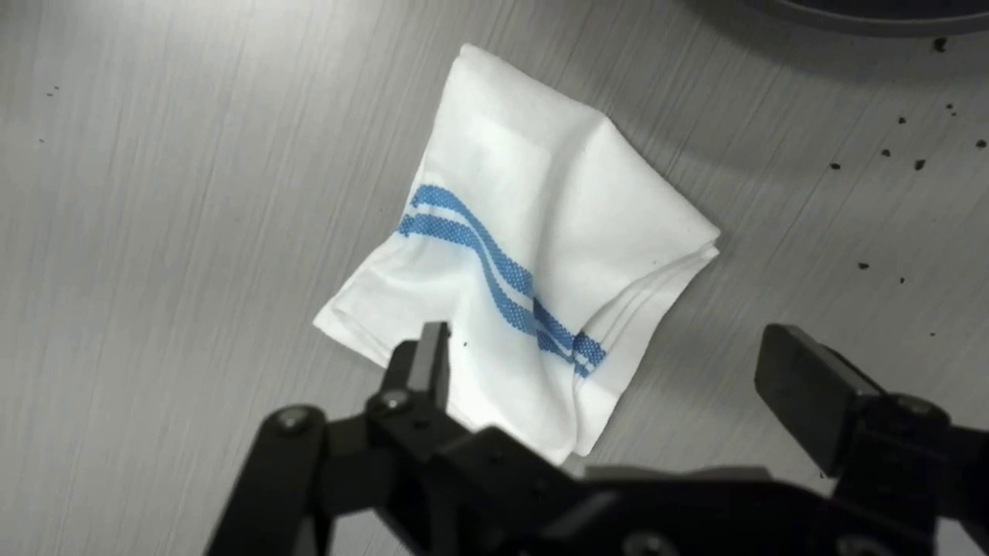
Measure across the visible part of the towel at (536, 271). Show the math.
Actual size ≈ 13.7 cm
Edge pixels: (410, 190), (648, 343)
Apparent size = √((648 - 410)² + (343 - 190)²) = 283 px
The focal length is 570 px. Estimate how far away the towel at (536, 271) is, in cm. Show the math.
Distance = focal length · actual size / apparent size = 570 · 13.7 / 283 = 27.6 cm
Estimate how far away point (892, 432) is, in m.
0.108
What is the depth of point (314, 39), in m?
0.251
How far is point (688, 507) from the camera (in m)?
0.090
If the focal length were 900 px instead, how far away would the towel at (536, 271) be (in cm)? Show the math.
Distance = focal length · actual size / apparent size = 900 · 13.7 / 283 = 43.6 cm
